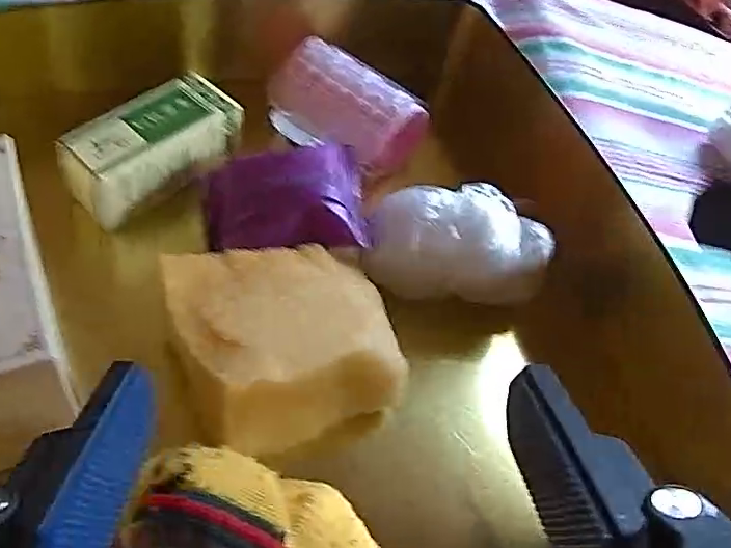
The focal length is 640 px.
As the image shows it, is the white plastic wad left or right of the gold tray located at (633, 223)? left
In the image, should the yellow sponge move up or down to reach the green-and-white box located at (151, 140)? up
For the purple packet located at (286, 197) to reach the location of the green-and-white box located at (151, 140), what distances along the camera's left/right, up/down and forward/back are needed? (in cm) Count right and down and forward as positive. -5.3, -2.2, 1.2
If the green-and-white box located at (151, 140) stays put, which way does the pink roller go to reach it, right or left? left
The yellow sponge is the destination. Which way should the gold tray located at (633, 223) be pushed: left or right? left
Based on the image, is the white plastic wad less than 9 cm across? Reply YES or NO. YES
